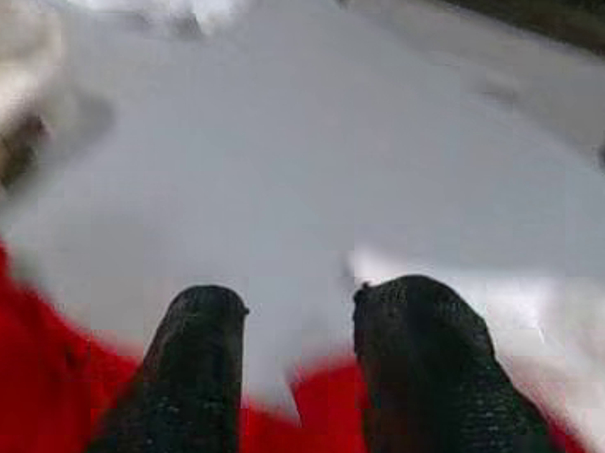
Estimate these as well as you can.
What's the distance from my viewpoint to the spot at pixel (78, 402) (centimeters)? About 20.3 cm
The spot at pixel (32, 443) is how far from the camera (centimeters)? About 18.6 cm
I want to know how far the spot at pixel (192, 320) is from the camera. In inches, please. About 3.5 in
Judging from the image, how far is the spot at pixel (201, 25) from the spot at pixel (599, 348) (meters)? About 0.390 m
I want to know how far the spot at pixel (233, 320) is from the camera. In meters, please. About 0.093 m
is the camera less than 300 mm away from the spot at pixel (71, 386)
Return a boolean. True
